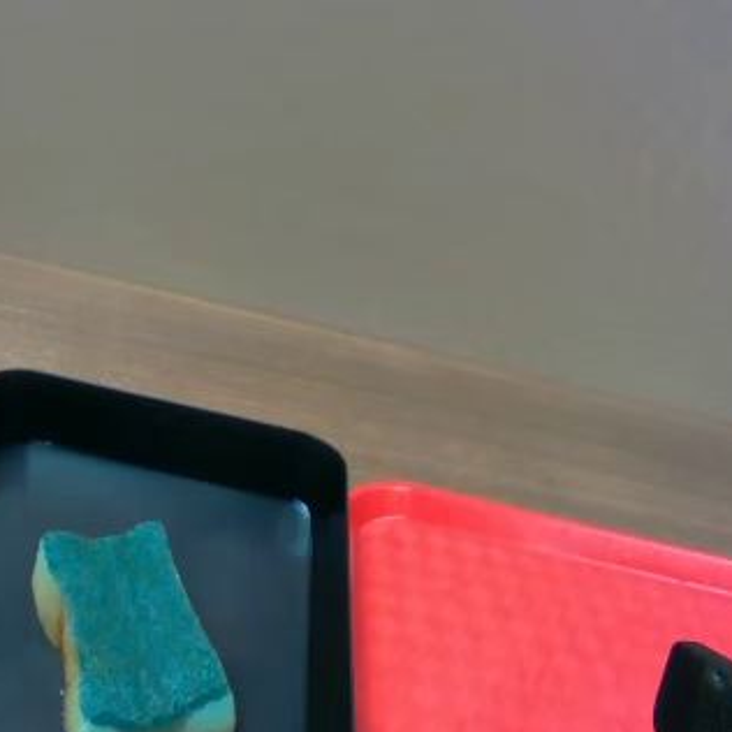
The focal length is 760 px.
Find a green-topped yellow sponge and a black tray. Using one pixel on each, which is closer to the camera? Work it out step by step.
Green-topped yellow sponge: at (151, 705), depth ≈ 24.9 cm
Black tray: at (54, 452), depth ≈ 39.0 cm
Depths: 24.9 < 39.0
Closer: green-topped yellow sponge
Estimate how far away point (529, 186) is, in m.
0.558
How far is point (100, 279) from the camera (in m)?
0.600
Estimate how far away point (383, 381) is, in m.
0.560
